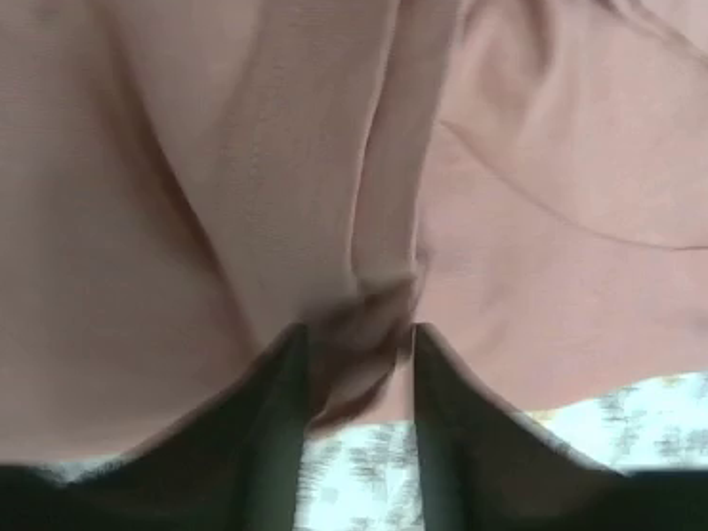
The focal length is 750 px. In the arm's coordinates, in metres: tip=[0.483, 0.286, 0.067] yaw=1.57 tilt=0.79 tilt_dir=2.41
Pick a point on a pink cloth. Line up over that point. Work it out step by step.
Pink cloth: pixel (149, 71)
Going straight down, the gripper lands at: (358, 337)
Offset right in the picture ~ -0.027 m
Offset up in the picture ~ 0.051 m
Picture right, in the arm's axes = (cos(yaw), sin(yaw)) = (cos(1.57), sin(1.57)) = (0.001, 1.000)
Picture up, in the arm's axes = (-sin(yaw), cos(yaw)) = (-1.000, 0.001)
Move = offset right * picture right + offset up * picture up = -0.027 * (0.001, 1.000) + 0.051 * (-1.000, 0.001) = (-0.051, -0.027) m
Goal = tip + move = (0.483, 0.286) + (-0.051, -0.027) = (0.432, 0.259) m
Length of the move = sqrt((-0.051)**2 + (-0.027)**2) = 0.058 m
Already lined up (within 0.02 m)? 0.058 >= 0.02, so no
